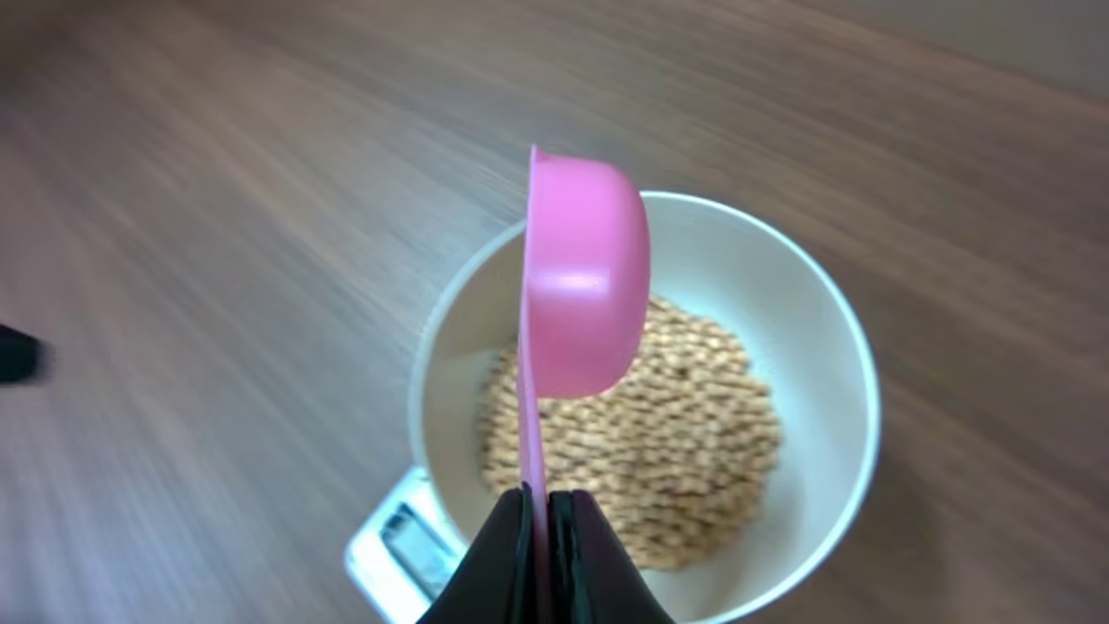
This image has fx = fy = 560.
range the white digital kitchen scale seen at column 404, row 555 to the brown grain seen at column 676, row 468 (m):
0.143
